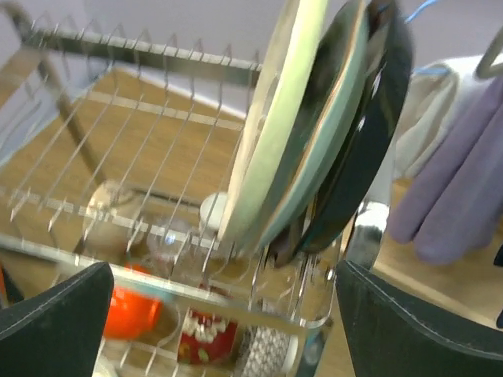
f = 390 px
Test item: indicate whether the plate near (292, 48) is located left or right of the gripper. Reply in plain English.
Looks like right.
Is the orange bowl near (134, 313) located at the right of the gripper, in this picture?
No
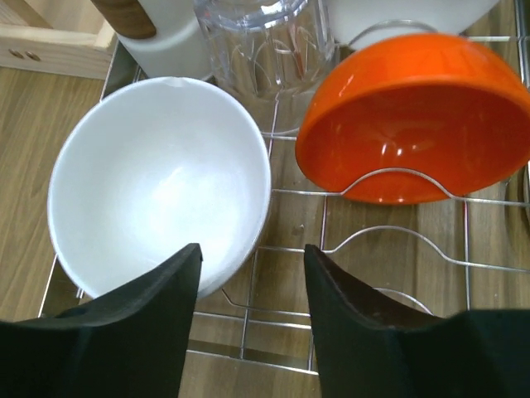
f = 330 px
Test item: indicate whether the cream bowl near (162, 170) is located left or right of the gripper. Reply in plain English.
Looks like left.
Is the orange bowl near (429, 104) located at the right of the gripper, in this picture?
Yes
